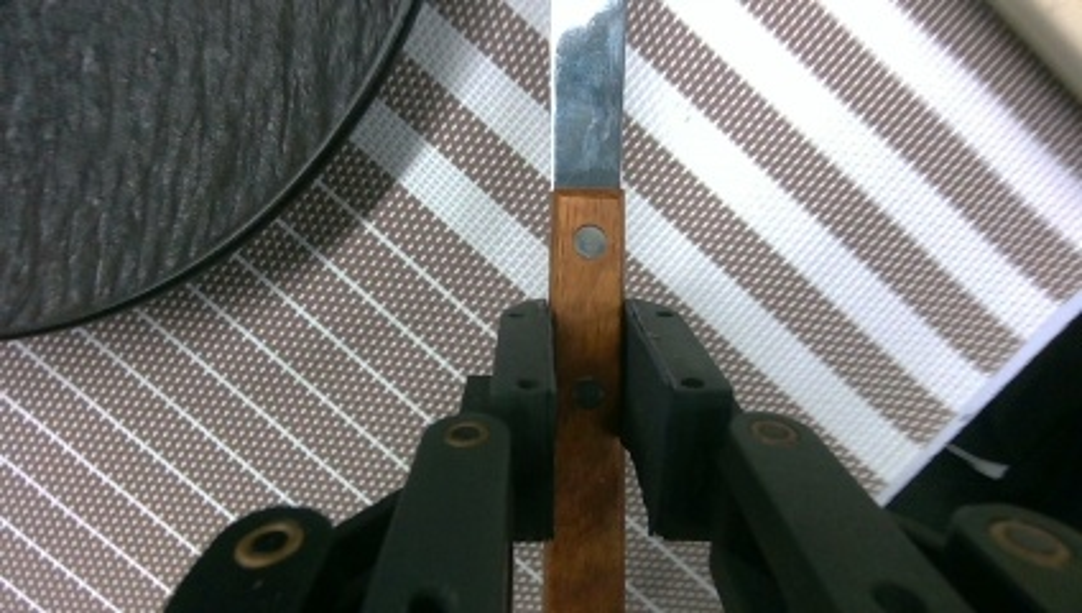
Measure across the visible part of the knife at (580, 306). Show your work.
True size ≈ 1.1 cm
Edges: (552, 306), (621, 306)
Size in the image = 621 - 552 = 69 px
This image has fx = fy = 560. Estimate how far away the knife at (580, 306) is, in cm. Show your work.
Distance from the camera = focal length * true size / size in the image = 560 * 1.1 / 69 = 8.9 cm
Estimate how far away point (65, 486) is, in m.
0.14
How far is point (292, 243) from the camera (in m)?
0.14
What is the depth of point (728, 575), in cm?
7.0
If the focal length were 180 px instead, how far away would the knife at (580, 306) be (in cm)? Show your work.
Distance from the camera = focal length * true size / size in the image = 180 * 1.1 / 69 = 2.9 cm
